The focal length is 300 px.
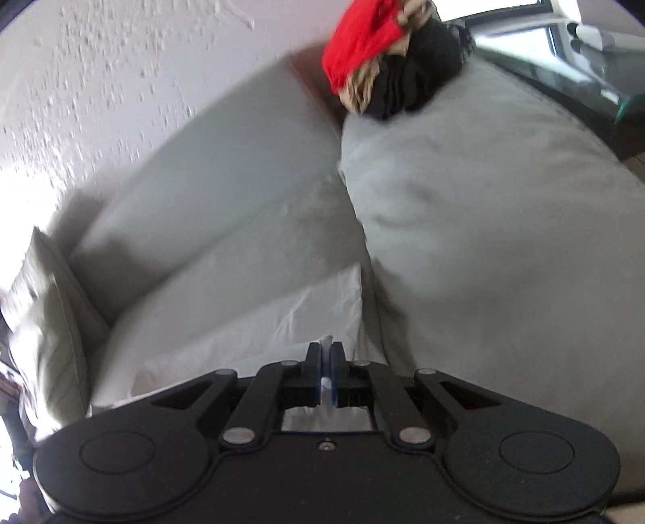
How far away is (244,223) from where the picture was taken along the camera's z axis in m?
0.547

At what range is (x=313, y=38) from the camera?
442mm

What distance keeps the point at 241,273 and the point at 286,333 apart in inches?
6.54

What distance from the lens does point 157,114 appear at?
51.7 cm

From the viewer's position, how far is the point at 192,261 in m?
0.584

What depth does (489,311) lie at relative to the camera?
18.6 cm

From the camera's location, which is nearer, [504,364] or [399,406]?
[399,406]

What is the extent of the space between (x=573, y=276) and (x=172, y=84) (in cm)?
72.3

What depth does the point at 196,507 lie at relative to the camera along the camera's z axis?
1.40 inches

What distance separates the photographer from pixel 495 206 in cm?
20.5

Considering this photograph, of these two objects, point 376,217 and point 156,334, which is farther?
point 156,334

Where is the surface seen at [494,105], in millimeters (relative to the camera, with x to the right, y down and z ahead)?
(175, -186, 236)

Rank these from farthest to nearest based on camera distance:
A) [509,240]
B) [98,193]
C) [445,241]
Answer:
[98,193], [445,241], [509,240]

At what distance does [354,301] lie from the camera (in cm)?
30.7

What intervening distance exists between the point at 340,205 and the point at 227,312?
0.725 feet

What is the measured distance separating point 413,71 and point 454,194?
177 millimetres

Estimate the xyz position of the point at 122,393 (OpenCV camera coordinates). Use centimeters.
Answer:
(-40.8, 22.0, 46.5)
